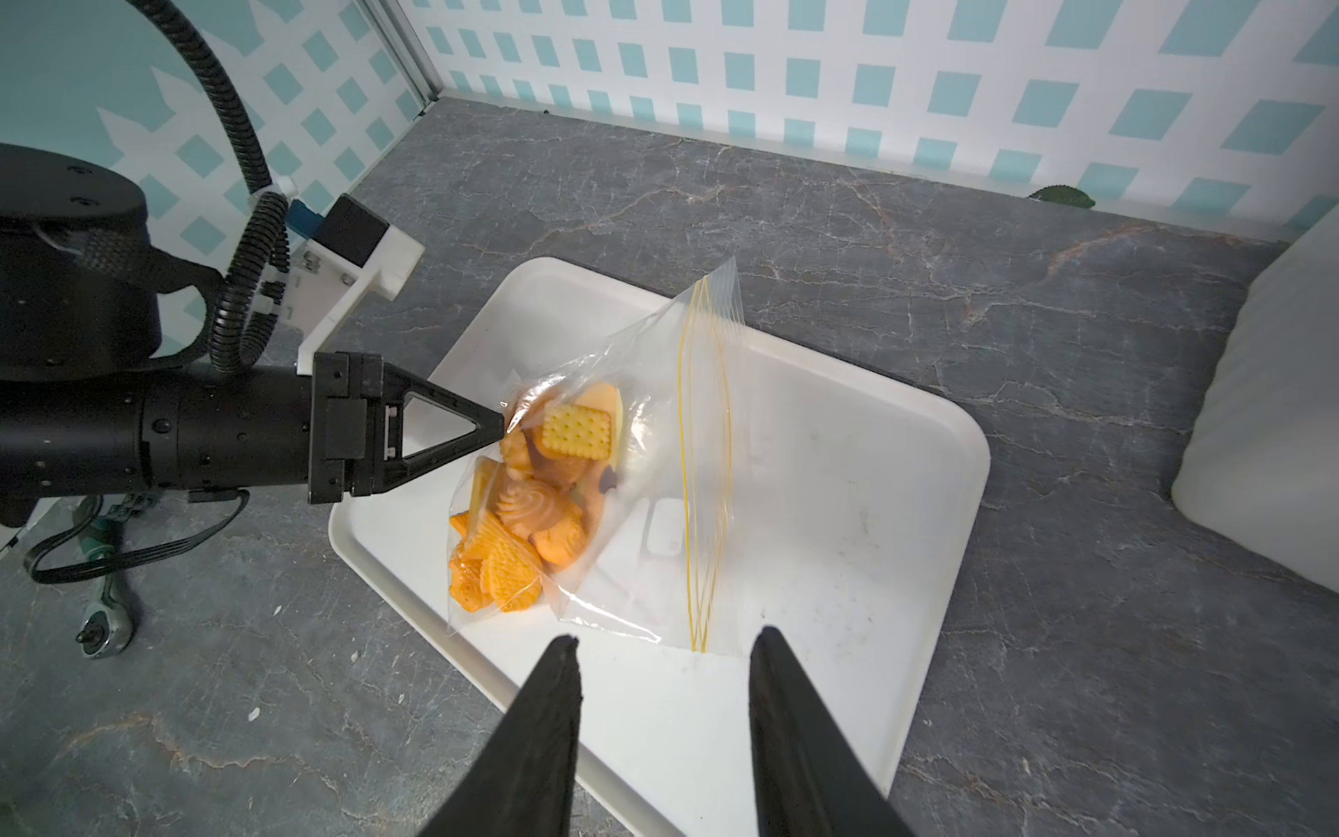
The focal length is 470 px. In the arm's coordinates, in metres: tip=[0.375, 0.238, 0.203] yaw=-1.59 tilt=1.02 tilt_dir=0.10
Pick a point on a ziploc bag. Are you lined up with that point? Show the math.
Ziploc bag: at (593, 507)
Spot straight below the gripper: (731, 698)
Offset right in the image: about -0.082 m
Offset up in the image: about 0.100 m
Image right, in the arm's axes = (cos(yaw), sin(yaw)) = (cos(-1.59), sin(-1.59)) = (-0.019, -1.000)
Image up, in the arm's axes = (-sin(yaw), cos(yaw)) = (1.000, -0.019)
Move = offset right * image right + offset up * image up = -0.082 * (-0.019, -1.000) + 0.100 * (1.000, -0.019) = (0.102, 0.080) m
Goal = tip + move = (0.375, 0.238) + (0.102, 0.080) = (0.477, 0.318) m
Length of the move = sqrt(0.102^2 + 0.080^2) = 0.130 m
Lined up (within 0.02 m)? 0.130 >= 0.02, so no
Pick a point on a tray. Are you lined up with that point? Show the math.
Tray: at (876, 457)
Spot straight below the gripper: (731, 698)
Offset right in the image: about 0.100 m
Offset up in the image: about 0.121 m
Image right, in the arm's axes = (cos(yaw), sin(yaw)) = (cos(-1.59), sin(-1.59)) = (-0.019, -1.000)
Image up, in the arm's axes = (-sin(yaw), cos(yaw)) = (1.000, -0.019)
Move = offset right * image right + offset up * image up = 0.100 * (-0.019, -1.000) + 0.121 * (1.000, -0.019) = (0.119, -0.102) m
Goal = tip + move = (0.375, 0.238) + (0.119, -0.102) = (0.494, 0.136) m
Length of the move = sqrt(0.119^2 + (-0.102)^2) = 0.157 m
Lined up (within 0.02 m)? 0.157 >= 0.02, so no
